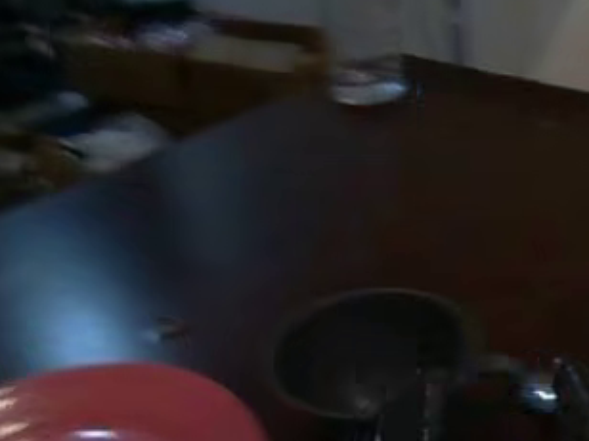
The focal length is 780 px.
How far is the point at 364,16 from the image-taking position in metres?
0.778

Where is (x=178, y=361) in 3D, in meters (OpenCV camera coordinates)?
(-0.066, 0.083, 0.464)

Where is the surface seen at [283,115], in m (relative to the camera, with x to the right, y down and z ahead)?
(-0.008, -0.105, 0.808)

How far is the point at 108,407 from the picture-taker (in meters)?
0.412

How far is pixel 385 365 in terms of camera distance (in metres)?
0.381

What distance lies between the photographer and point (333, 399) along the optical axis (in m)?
0.367

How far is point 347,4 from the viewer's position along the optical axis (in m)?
0.771

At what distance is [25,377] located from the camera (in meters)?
0.470

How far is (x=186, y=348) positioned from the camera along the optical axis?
47.5 centimetres

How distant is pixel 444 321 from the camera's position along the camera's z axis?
0.363 m

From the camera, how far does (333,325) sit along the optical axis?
0.375 metres
